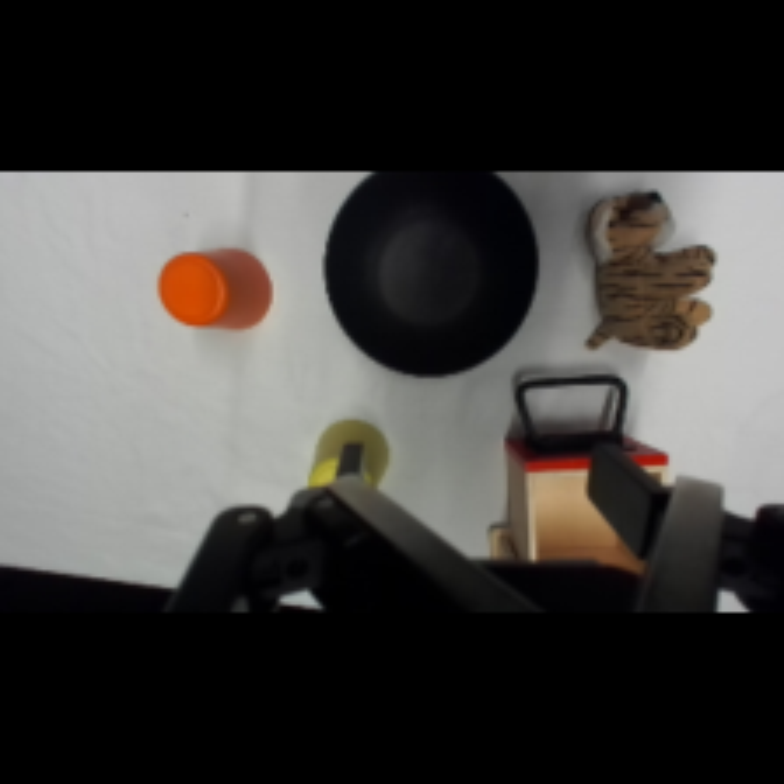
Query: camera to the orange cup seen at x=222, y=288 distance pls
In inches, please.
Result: 13.3
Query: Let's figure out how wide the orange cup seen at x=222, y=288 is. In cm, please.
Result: 5.9
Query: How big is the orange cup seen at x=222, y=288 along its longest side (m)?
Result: 0.097
